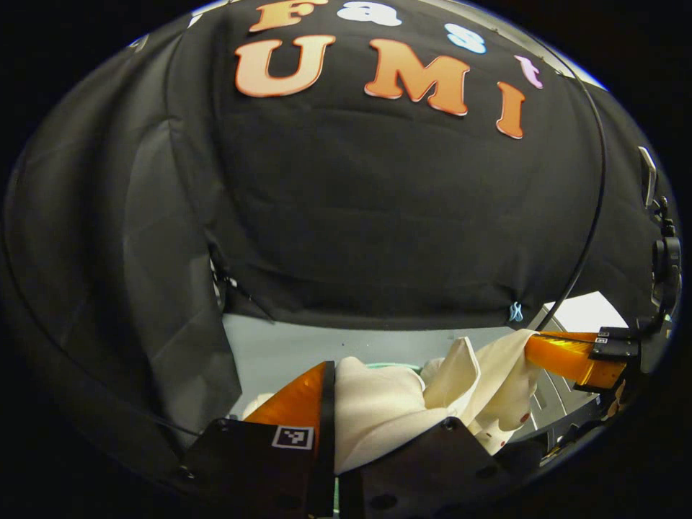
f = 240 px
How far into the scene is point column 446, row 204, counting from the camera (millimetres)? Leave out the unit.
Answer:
730
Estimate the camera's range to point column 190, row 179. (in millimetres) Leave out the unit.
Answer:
593
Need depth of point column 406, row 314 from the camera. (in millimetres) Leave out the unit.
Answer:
1092
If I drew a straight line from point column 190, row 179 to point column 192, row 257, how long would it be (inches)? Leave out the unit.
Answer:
12.1
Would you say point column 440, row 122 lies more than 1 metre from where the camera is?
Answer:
Nope.
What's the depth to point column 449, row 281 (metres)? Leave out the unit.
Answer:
0.955
